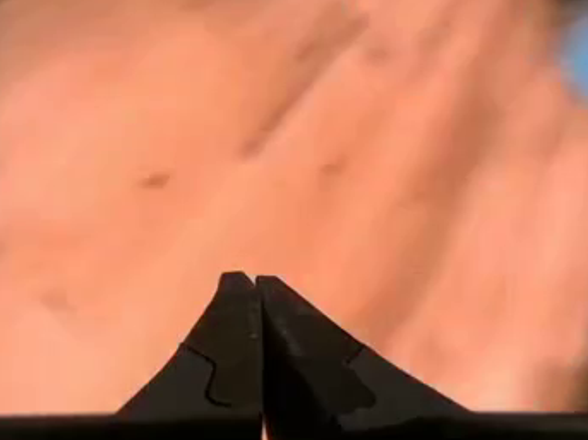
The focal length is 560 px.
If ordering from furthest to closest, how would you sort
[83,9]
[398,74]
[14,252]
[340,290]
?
[398,74], [340,290], [83,9], [14,252]

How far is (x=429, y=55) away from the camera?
51.8 cm

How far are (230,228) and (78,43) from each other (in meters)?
0.15

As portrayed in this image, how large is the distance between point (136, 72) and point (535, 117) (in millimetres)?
429

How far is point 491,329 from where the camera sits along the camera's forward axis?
0.48 metres

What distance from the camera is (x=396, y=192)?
0.45 meters

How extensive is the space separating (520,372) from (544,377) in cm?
3.3

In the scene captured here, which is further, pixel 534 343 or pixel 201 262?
pixel 534 343

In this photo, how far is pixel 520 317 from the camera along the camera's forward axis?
1.663 ft

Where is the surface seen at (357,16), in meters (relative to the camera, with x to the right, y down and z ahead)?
(0.051, -0.171, 0.472)

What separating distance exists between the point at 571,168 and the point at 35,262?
541mm

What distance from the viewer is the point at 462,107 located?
1.732 ft

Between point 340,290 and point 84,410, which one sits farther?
point 340,290

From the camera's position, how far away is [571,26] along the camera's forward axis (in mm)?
665

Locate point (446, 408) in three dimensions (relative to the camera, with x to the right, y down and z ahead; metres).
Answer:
(0.016, 0.020, 0.062)

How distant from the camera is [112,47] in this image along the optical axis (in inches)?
12.87

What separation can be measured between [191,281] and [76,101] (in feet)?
0.41

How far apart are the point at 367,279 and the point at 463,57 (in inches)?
10.29

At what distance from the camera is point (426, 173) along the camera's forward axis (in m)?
0.48

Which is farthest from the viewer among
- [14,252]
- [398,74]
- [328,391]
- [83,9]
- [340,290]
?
[398,74]

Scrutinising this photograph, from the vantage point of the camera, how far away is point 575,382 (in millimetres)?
530

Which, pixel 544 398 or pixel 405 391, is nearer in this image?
pixel 405 391

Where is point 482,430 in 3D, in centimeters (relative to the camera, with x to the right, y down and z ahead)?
(1.2, 1.3, 3.8)
